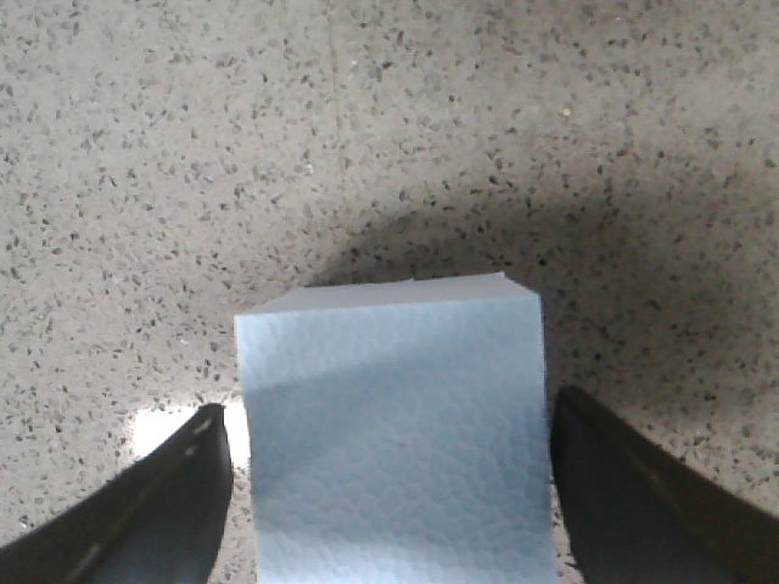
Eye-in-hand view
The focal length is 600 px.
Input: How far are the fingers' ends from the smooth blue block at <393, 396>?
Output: approx 0.4 in
